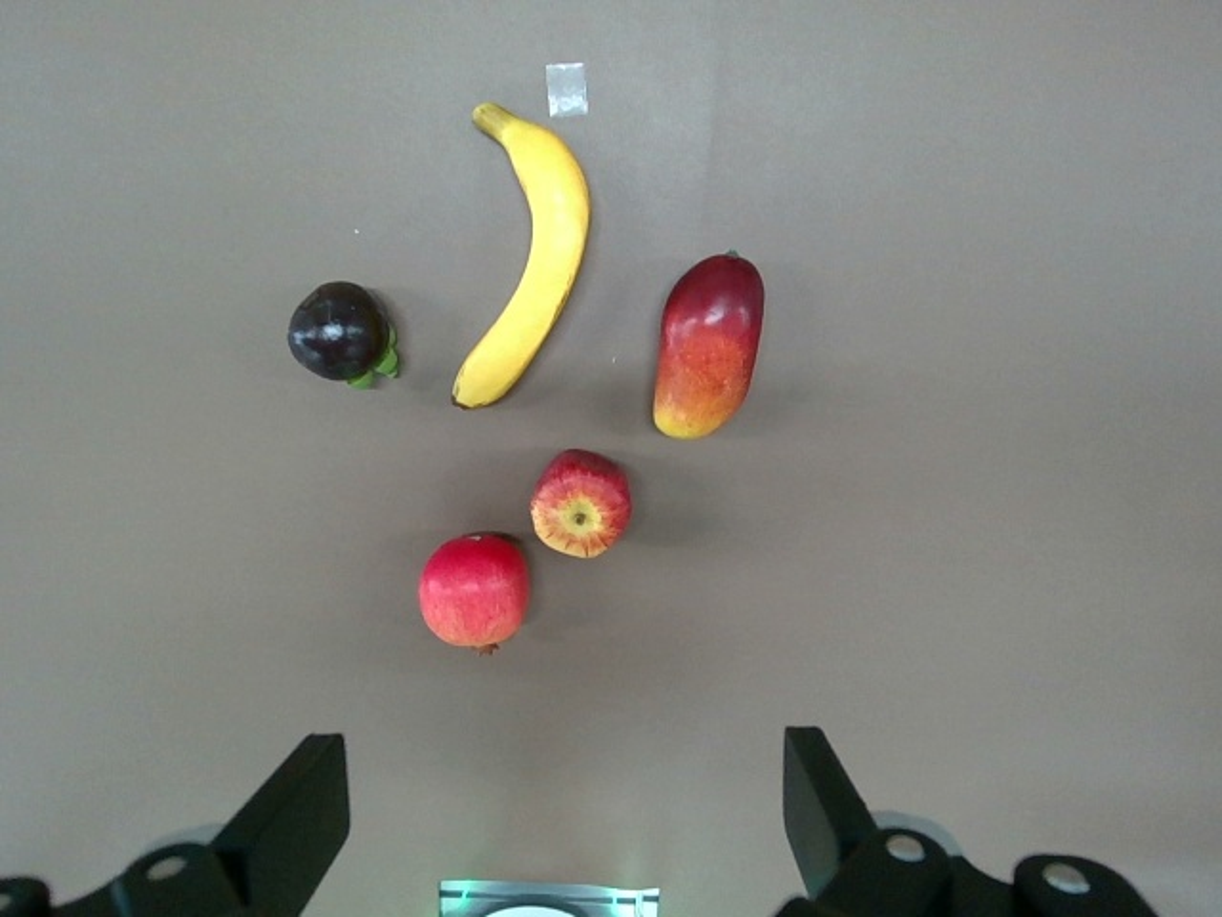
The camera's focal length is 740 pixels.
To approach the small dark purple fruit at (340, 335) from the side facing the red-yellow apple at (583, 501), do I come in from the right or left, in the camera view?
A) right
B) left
A)
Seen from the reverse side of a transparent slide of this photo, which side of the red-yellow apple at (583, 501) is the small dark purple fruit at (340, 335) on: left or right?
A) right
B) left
A)
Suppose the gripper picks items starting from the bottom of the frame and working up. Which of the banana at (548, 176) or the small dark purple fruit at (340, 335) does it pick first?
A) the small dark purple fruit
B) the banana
A)
